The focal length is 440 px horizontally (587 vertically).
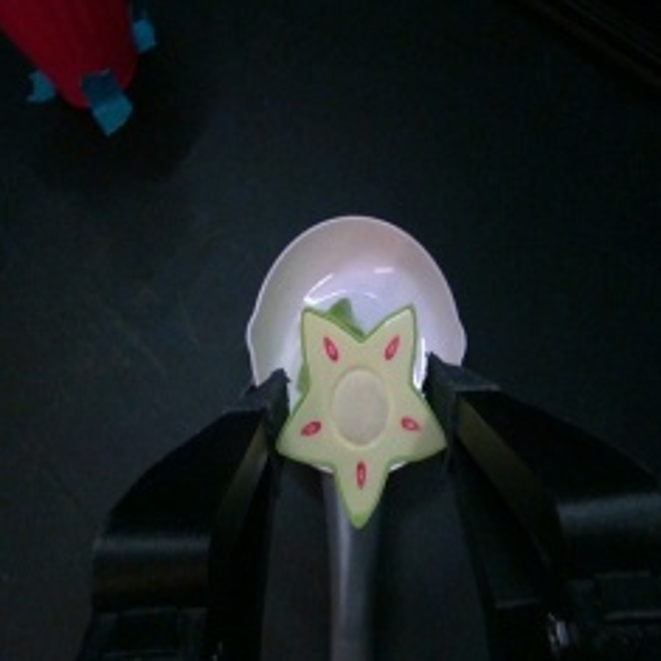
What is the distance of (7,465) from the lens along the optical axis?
259 mm

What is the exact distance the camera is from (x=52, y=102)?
1.071 ft

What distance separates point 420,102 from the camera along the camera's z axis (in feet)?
1.054

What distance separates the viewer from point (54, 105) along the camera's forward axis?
326mm

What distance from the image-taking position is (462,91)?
322 mm

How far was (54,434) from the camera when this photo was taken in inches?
10.31

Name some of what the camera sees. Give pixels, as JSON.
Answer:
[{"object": "pan", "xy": [358, 291]}]

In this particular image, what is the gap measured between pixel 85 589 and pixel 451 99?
0.332 meters

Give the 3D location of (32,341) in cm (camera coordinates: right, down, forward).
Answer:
(-18.7, 0.5, 27.7)

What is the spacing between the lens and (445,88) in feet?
1.055

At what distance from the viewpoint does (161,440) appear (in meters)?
0.260

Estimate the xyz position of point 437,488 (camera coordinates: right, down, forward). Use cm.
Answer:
(6.4, 7.1, 26.3)
